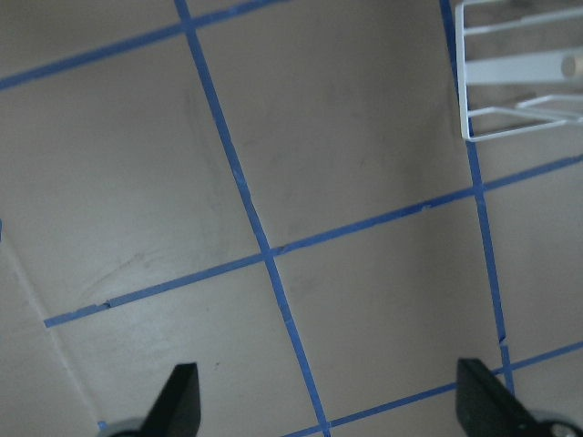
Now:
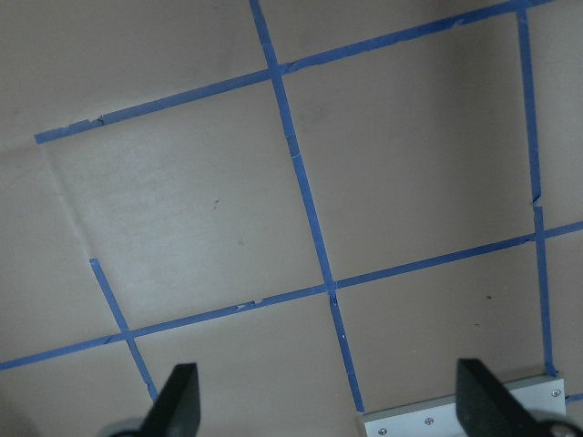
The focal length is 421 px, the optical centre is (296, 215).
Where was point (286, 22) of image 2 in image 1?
[276, 215]
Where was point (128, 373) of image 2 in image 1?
out of view
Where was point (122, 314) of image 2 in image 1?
out of view
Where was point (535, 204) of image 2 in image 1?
[501, 344]
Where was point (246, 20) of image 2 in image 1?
[240, 215]
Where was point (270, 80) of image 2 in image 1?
[263, 261]
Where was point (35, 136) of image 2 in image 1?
[45, 321]
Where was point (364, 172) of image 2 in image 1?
[351, 330]
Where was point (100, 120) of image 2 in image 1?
[106, 304]
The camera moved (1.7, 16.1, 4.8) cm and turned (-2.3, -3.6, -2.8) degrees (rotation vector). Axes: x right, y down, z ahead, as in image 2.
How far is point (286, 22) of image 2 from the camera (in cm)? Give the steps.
In image 1: (276, 215)
Lens distortion: small
Corrected for the turn = (276, 215) rotated by (2.3, 3.6, 2.8) degrees = (303, 198)
Disparity in y = 198 - 22 = 176 px
Pixels from centre = 198 - 215 = -17 px
Depth = (focal length · move down - pixels from centre · move ahead) / disparity = (421 · 16.1 - (-17) · 4.8) / 176 = (6778.1 - (-81.6)) / 176 = 6859.7 / 176 = 39.0 cm
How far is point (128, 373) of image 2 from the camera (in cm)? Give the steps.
In image 1: out of view, so can't triangulate
Estimated depth ≈ 51.0 cm
